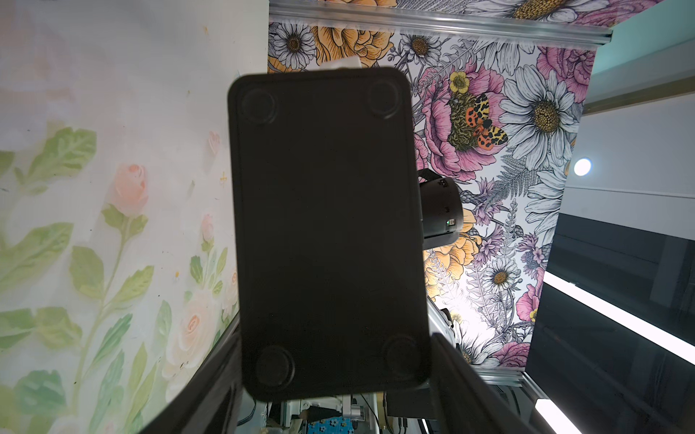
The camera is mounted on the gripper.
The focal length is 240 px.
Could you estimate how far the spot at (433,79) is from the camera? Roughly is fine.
73 cm

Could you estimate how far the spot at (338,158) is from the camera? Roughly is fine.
8 cm

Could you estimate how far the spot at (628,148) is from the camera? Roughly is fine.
157 cm

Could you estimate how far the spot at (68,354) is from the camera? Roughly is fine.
19 cm

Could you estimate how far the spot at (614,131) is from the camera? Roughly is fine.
165 cm

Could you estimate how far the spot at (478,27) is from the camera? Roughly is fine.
69 cm

